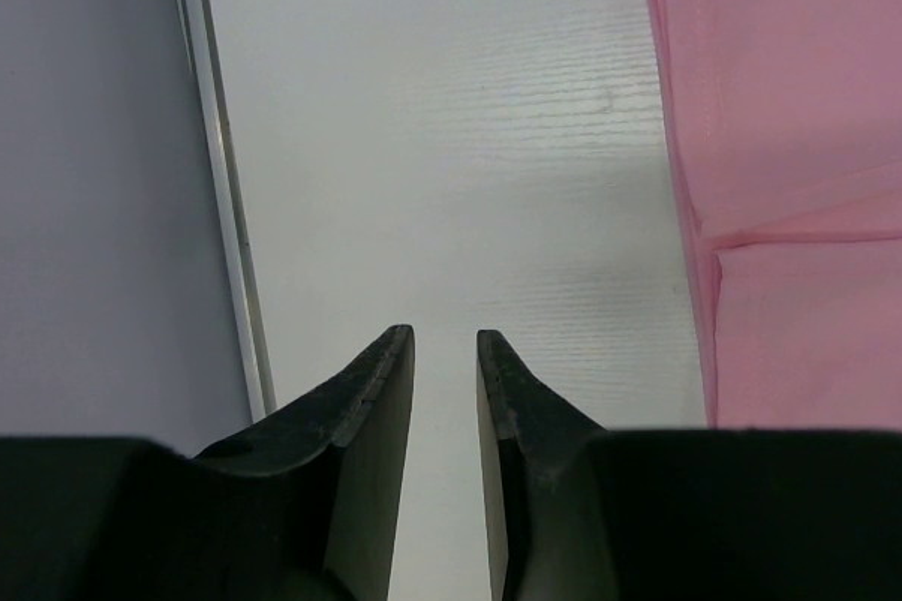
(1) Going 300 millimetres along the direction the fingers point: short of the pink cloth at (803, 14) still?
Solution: no
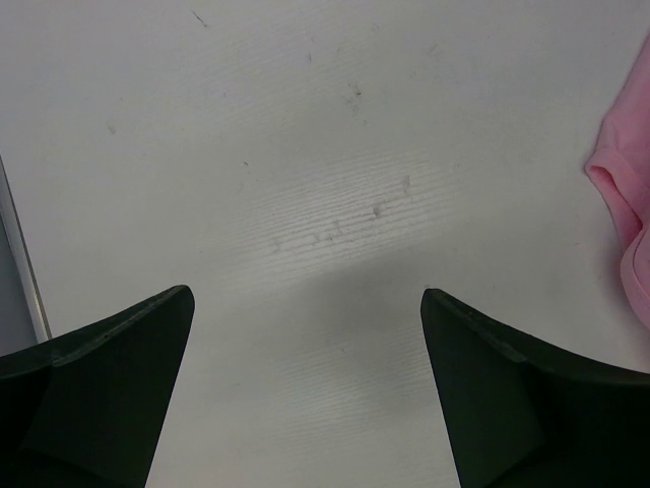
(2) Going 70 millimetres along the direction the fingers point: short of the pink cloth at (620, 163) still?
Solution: yes
